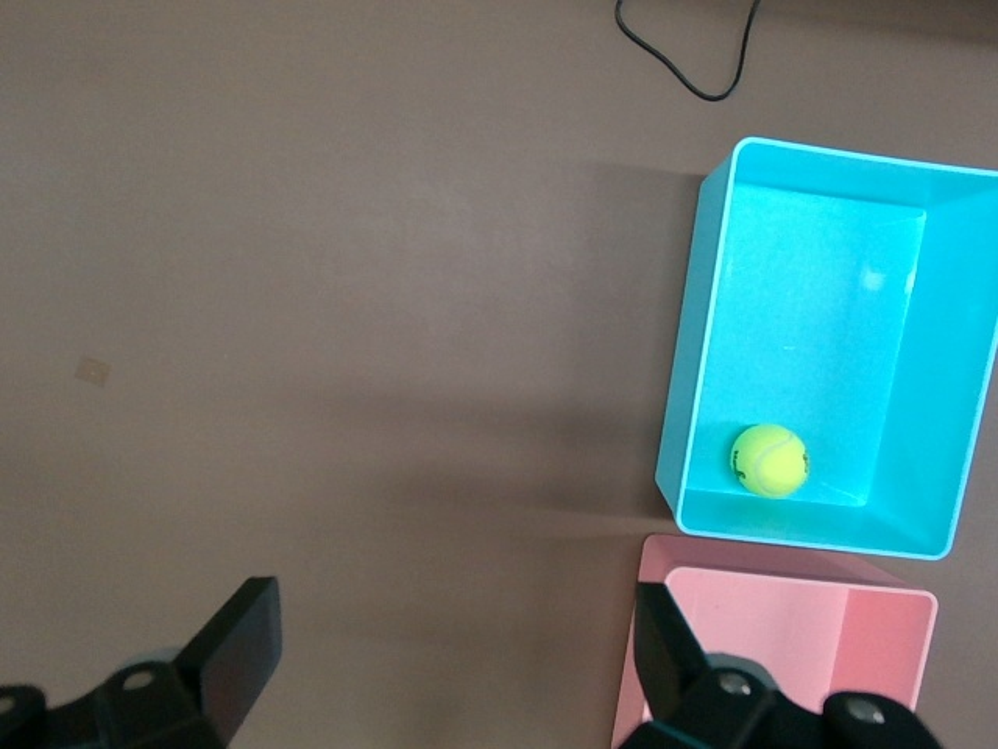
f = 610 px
(1) What lateral and vertical jog brings the TCP onto the line toward the blue bin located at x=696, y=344?
Solution: Right by 18.0 centimeters, up by 4.7 centimeters
(2) What depth would a depth sensor at the camera report for the blue bin?
Solution: About 51.7 centimeters
